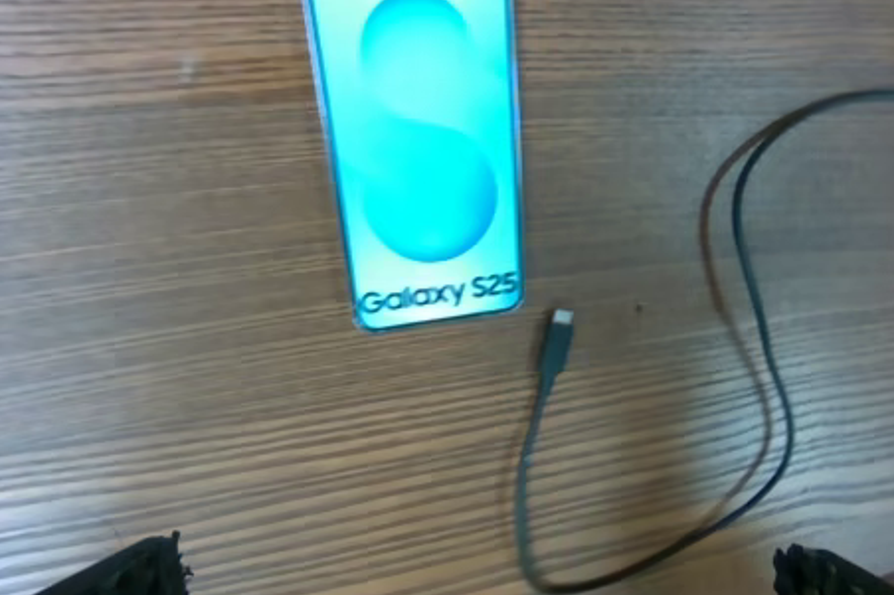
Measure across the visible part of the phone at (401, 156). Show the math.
Real span ≈ 6.9 cm
Edge pixels: (331, 161), (516, 150)
Span in pixels = √((516 − 331)² + (161 − 150)²) = 185 px
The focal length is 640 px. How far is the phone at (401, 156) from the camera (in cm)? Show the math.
Depth = focal length × real span ÷ span in pixels = 640 × 6.9 ÷ 185 = 23.9 cm
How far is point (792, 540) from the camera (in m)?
0.392
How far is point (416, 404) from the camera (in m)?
0.282
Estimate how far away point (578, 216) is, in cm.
27.1
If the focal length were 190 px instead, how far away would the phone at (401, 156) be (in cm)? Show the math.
Depth = focal length × real span ÷ span in pixels = 190 × 6.9 ÷ 185 = 7.1 cm
